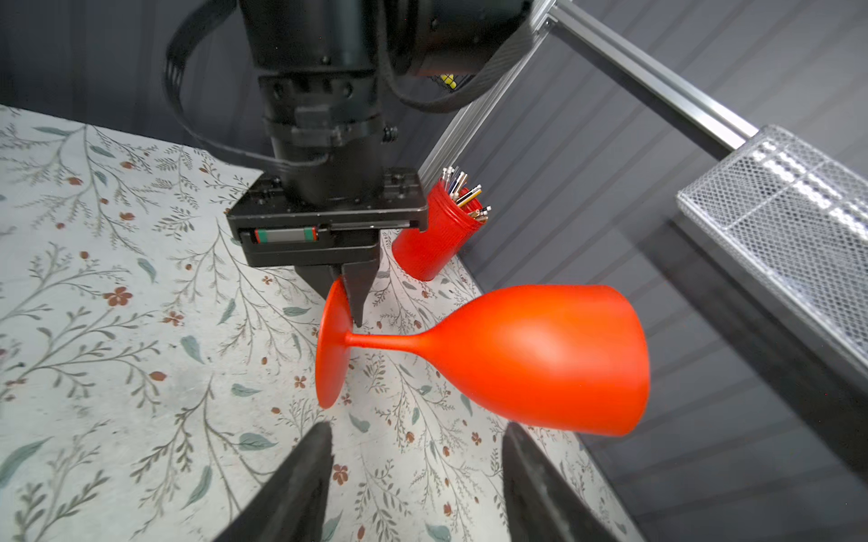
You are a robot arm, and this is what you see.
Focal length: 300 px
Tell me which is closer to the gripper: the tabletop covering at (x=158, y=343) or the red pencil cup at (x=423, y=251).
The tabletop covering.

